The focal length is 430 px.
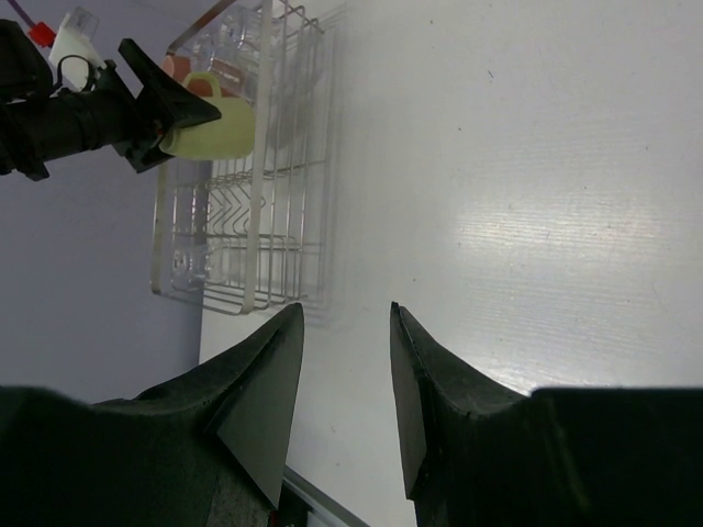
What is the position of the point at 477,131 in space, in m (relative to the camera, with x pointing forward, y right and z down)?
(0.403, 0.110, -0.122)

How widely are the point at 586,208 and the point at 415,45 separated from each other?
259 mm

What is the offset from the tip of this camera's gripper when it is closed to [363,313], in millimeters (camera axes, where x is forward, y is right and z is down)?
(352, 8, 42)

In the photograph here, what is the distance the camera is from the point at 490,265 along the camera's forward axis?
1.270ft

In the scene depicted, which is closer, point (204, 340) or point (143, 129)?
point (143, 129)

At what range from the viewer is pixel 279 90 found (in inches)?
25.54

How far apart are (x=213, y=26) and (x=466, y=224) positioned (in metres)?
0.449

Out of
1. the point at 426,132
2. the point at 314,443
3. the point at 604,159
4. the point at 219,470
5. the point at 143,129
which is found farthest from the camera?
the point at 314,443

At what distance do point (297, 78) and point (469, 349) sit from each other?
45.1 centimetres

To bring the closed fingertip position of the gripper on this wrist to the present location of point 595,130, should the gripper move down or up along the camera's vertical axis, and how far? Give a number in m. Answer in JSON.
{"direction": "up", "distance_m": 0.119}

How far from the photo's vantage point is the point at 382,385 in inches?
18.67

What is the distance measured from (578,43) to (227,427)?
389mm

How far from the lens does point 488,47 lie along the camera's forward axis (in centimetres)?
39.8

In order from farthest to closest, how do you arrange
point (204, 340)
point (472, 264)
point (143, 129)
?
point (204, 340) > point (143, 129) > point (472, 264)

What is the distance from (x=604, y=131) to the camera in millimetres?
323

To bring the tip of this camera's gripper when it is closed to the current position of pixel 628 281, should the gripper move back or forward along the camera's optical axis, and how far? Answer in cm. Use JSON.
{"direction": "forward", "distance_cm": 15.8}

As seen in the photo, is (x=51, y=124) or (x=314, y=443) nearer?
(x=51, y=124)

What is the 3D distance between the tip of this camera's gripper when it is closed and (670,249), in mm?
260

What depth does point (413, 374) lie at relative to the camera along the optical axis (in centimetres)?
8.6

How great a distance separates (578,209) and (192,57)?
552 mm

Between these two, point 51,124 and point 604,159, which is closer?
point 604,159

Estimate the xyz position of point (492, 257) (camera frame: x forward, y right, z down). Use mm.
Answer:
(386, 119, -3)

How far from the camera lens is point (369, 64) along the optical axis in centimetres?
51.2

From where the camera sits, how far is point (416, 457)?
0.078 metres

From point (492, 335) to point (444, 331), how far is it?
5.2 centimetres

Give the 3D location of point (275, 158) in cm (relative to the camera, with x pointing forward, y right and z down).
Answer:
(63.1, -12.5, -15.0)

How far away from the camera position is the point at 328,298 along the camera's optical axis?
1.796 ft
